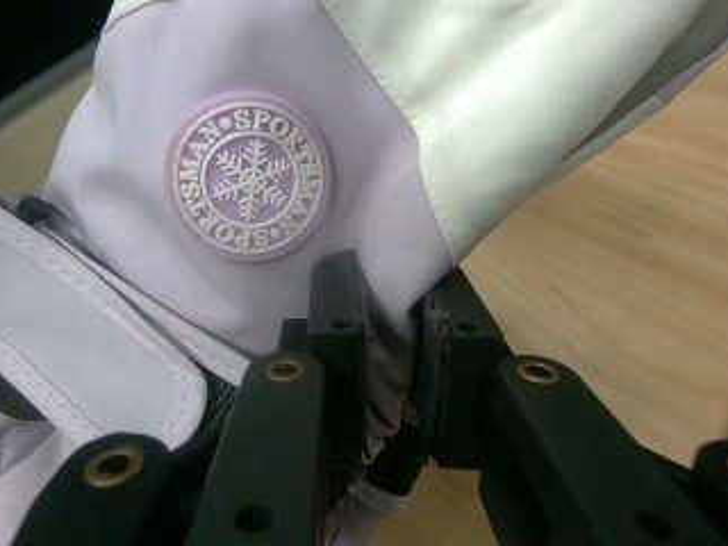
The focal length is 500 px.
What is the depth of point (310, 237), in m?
0.093
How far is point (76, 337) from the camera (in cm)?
8.6
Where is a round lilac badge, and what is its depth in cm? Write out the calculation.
Position in the image: (251, 174)
Opposite edges: (184, 134), (313, 220)
Apparent span = √((313 - 184)² + (220 - 134)²) = 155 px
Actual span ≈ 2.7 cm
Distance from the camera = focal length · actual span / apparent span = 500 · 2.7 / 155 = 8.7 cm
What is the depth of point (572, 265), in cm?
26.9
